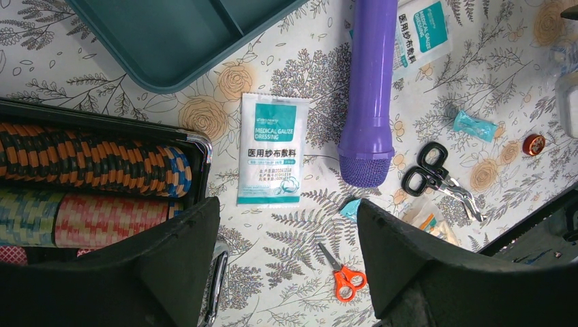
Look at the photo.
Query: To avoid the gauze sachet, does the gripper go right or left?
A: left B: right
Result: B: right
Query: gripper needs to line up with the purple torch — move left or right?
A: right B: left
Result: A: right
Query: Along the image's horizontal axis, which side of the tray seen at (x=167, y=39) do the jaws fall on?
A: right B: left
Result: A: right
